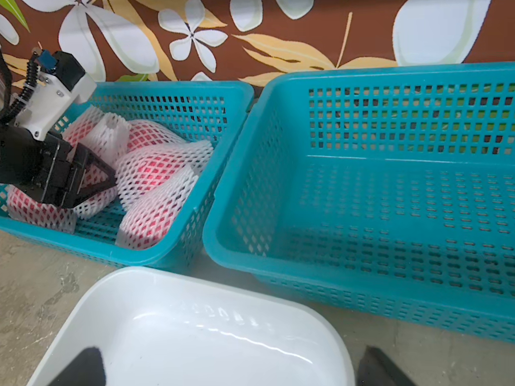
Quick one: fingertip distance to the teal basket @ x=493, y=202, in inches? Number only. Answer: 15.0
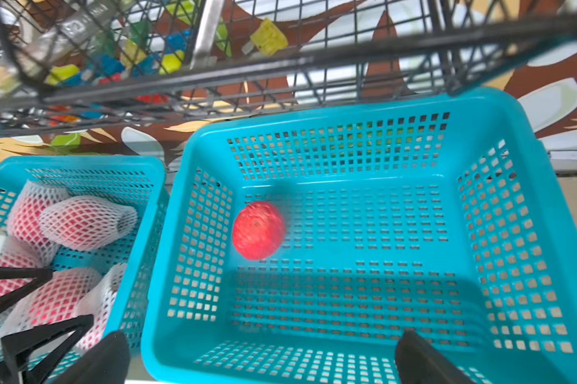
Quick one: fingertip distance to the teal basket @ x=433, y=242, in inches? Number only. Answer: 11.7
